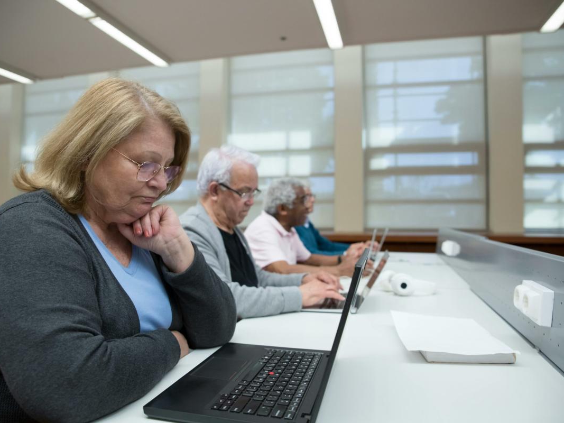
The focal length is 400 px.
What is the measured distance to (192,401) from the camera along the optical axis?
76 centimetres

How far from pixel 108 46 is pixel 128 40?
298 millimetres

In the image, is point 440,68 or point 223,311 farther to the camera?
point 440,68

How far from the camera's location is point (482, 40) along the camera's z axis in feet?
17.3

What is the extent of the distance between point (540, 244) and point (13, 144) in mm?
8143

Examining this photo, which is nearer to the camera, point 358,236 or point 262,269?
point 262,269

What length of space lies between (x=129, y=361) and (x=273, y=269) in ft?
5.68

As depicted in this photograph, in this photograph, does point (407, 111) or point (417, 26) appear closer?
point (417, 26)

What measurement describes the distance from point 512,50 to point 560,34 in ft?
2.23

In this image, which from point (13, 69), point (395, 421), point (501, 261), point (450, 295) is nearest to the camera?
point (395, 421)

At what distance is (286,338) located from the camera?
3.98 feet

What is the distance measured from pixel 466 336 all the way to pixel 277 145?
4.93 meters

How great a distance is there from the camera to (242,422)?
2.22 feet

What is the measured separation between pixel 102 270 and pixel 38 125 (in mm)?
7482

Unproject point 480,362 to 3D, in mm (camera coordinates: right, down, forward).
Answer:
(513, 391, 1025)

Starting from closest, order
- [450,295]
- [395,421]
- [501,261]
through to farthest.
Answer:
[395,421]
[501,261]
[450,295]

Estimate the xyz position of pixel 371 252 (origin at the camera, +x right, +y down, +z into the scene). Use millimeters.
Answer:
(644, 294, 2845)

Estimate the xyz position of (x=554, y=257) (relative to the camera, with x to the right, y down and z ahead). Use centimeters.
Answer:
(70, 12, 101)

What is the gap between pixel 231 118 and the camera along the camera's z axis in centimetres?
609

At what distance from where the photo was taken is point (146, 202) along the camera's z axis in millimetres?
1003

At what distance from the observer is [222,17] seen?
3.41m

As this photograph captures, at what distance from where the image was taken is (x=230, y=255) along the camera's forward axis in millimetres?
1870

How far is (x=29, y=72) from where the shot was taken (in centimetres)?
468
